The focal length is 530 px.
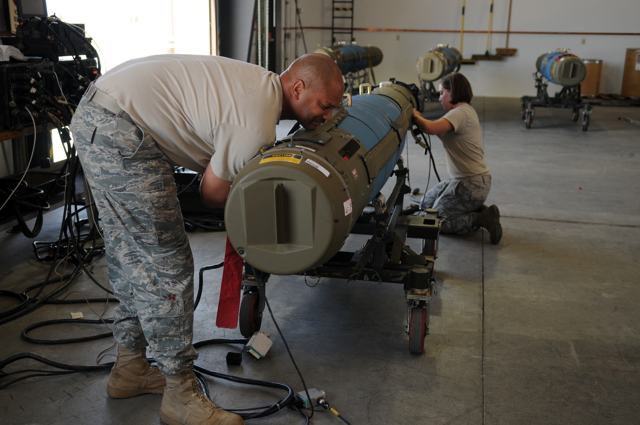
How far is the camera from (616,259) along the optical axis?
343 centimetres

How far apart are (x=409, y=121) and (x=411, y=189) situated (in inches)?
64.6

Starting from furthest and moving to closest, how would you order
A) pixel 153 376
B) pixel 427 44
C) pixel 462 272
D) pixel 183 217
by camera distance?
pixel 427 44
pixel 183 217
pixel 462 272
pixel 153 376

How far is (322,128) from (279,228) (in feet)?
1.93

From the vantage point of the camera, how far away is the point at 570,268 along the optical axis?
3299 mm

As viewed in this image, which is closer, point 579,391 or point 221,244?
point 579,391

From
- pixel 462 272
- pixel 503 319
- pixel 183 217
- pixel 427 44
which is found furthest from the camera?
pixel 427 44

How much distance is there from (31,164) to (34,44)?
0.92 meters

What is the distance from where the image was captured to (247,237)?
5.83 ft

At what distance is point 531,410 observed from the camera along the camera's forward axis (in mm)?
1973

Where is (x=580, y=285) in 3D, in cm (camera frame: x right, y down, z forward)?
(149, 42, 305)

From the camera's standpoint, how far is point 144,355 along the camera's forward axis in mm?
2082

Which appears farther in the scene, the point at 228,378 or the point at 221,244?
the point at 221,244

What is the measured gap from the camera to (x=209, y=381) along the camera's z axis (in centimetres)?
214

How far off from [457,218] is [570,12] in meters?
10.4

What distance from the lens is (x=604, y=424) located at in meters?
1.91

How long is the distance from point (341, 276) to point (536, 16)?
11.8 m

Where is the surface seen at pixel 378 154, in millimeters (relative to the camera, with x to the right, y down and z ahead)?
(262, -257, 2373)

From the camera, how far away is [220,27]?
7.35 m

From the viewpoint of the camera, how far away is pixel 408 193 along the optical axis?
498 centimetres

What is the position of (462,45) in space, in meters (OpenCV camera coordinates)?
(3.38, -3.95, 12.64)

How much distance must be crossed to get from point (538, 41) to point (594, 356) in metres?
11.6

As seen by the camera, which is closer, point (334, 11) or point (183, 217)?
point (183, 217)
